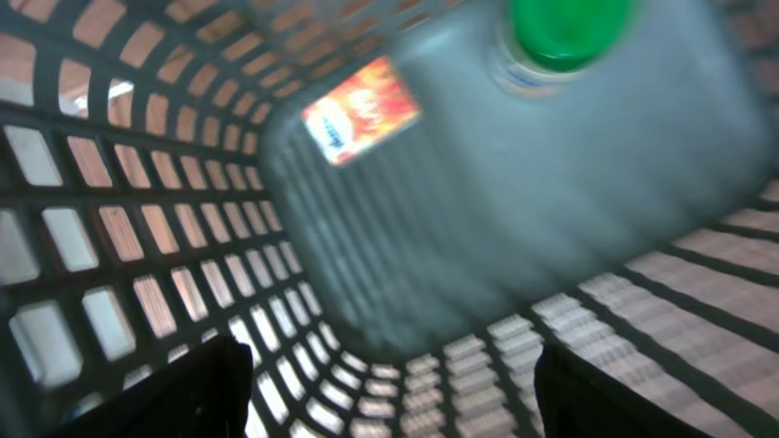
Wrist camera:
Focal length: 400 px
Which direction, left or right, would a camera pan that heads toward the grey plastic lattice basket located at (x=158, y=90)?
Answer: left
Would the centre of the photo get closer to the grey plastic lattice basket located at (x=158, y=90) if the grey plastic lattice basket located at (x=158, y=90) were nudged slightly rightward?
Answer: yes
